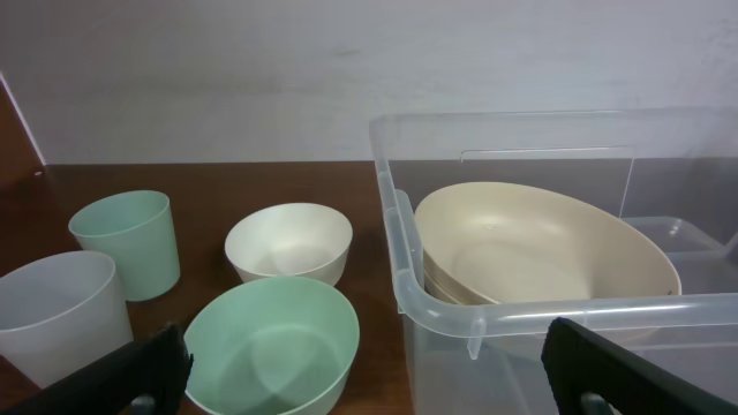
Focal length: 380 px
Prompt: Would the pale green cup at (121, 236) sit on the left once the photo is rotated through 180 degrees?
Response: no

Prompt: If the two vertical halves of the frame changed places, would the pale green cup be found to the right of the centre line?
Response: yes

